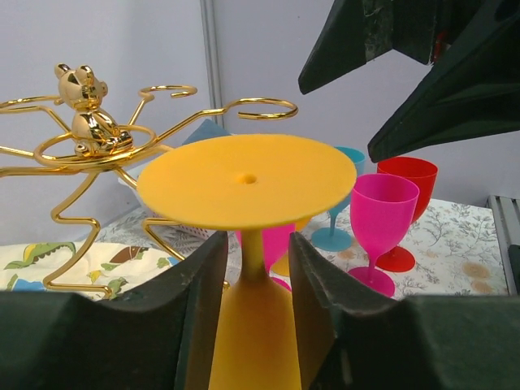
Starting from the gold bear, which way in the image do you go to reach the dinosaur-print cloth located at <122, 267>: up or down? Format: JSON
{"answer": "down"}

Would carrying the gold bear to the dinosaur-print cloth located at <122, 267> move it farther from the camera or closer to the camera? Format: JSON
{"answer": "farther"}

Is rightward gripper motion going to take it away from the gold bear? Format: JSON
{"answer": true}

which way from the gripper is the dinosaur-print cloth located at <122, 267> in the image, left or right? Format: JSON
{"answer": "left"}

